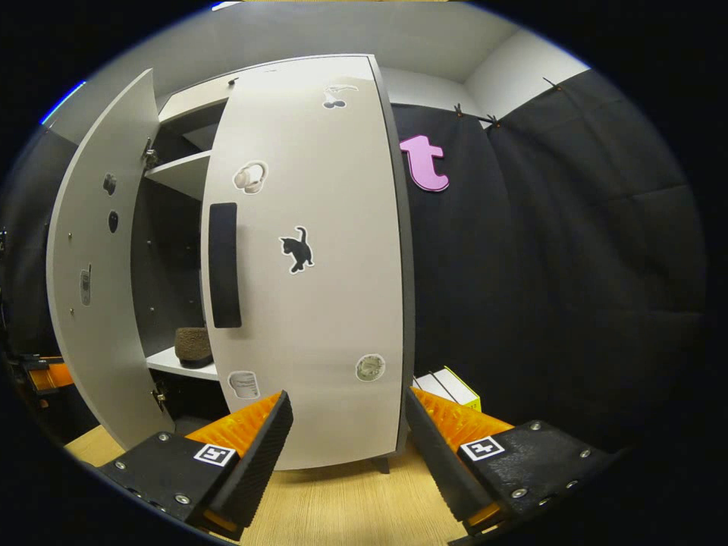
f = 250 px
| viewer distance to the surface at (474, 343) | 83.0 centimetres |
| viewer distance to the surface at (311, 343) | 29.7 centimetres |
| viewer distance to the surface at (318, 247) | 29.8 centimetres |
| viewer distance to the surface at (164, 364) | 33.0 centimetres |
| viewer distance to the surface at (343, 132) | 31.0 centimetres |
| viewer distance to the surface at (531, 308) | 83.0 centimetres |
